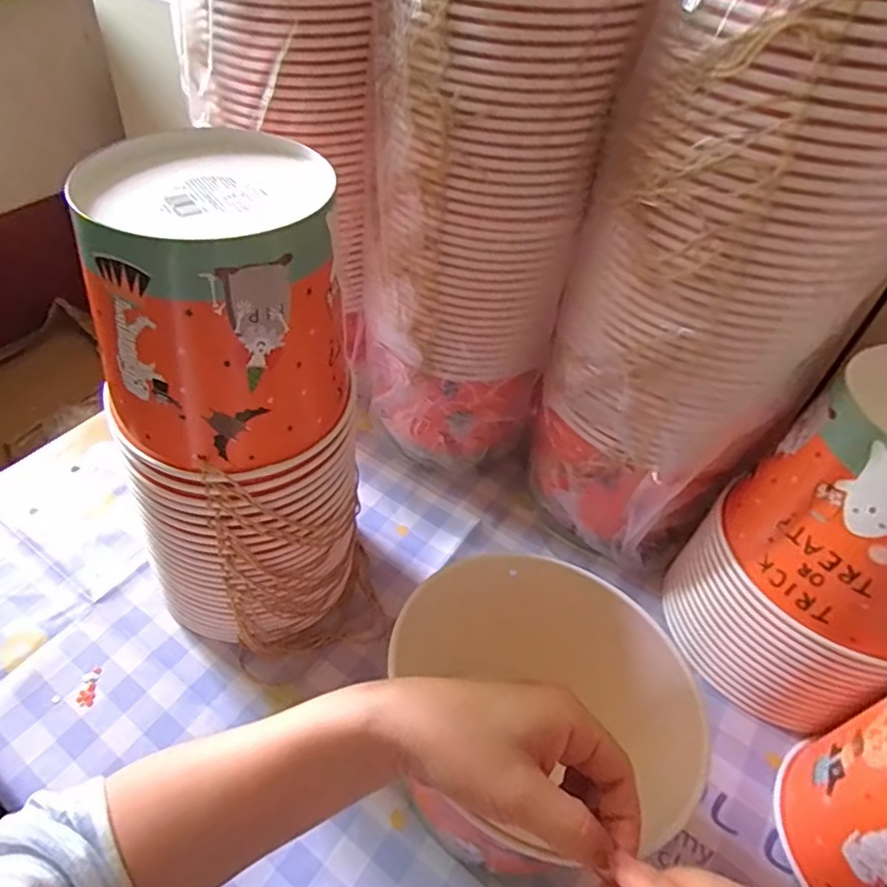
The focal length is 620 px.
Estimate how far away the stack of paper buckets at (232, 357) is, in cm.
41.1
